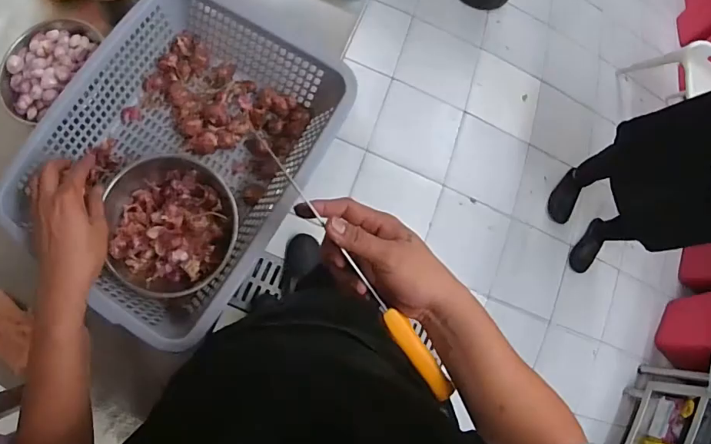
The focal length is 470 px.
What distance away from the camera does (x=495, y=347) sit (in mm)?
425

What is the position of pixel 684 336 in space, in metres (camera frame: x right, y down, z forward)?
(1.283, 0.459, 1.439)

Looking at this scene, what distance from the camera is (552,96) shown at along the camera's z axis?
1.71m

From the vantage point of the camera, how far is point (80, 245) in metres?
0.39

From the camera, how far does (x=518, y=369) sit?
0.43 meters

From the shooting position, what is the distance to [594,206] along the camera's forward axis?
1.68m

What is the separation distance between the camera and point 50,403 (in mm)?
350

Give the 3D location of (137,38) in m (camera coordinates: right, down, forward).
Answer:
(-0.281, -0.241, 0.536)

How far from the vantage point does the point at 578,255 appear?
1.60 metres

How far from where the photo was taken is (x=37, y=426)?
1.101 ft

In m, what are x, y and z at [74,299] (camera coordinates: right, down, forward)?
(-0.262, 0.080, 0.388)

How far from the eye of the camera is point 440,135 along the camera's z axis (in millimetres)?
1593

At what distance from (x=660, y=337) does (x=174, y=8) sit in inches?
75.39
